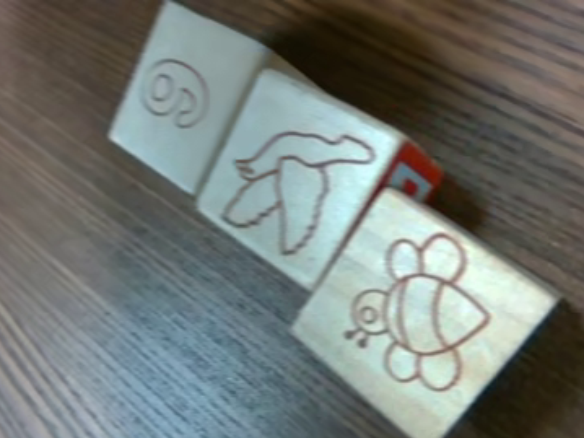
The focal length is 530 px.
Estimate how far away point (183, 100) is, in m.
0.101
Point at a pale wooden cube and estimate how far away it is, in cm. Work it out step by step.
Location: (423, 311)
Endpoints: (345, 247), (494, 375)
Size in pixels = sqrt((494 - 345)^2 + (375 - 247)^2) = 196 px
Real size ≈ 2.9 cm
Depth = focal length * real size / size in pixels = 530 * 2.9 / 196 = 7.8 cm
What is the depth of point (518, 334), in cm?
7.3
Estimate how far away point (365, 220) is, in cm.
8.3
